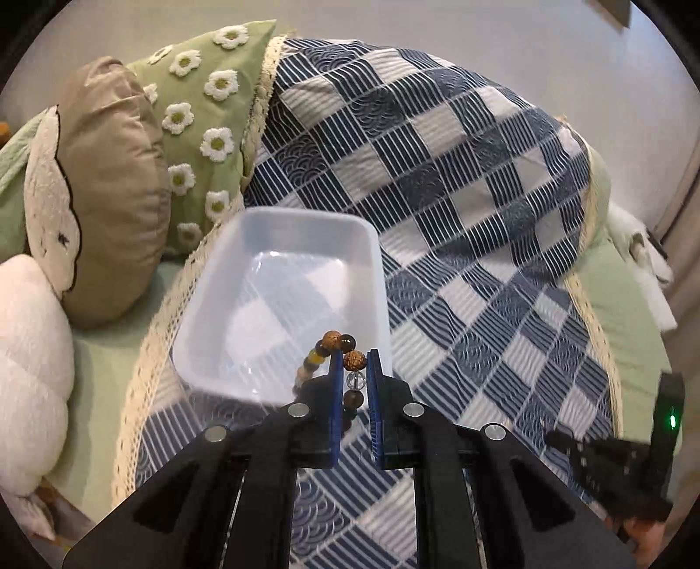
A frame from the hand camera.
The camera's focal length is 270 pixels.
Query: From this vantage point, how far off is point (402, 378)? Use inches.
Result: Depth: 12.3 inches.
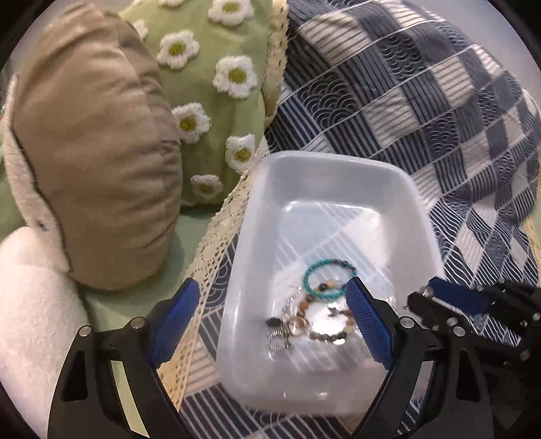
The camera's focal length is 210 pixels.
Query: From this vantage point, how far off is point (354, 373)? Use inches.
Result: Depth: 6.6 inches.
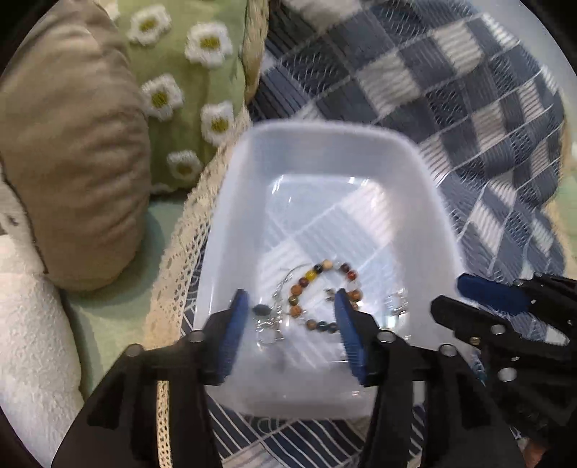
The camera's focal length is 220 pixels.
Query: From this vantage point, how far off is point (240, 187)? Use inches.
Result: Depth: 7.7 inches.
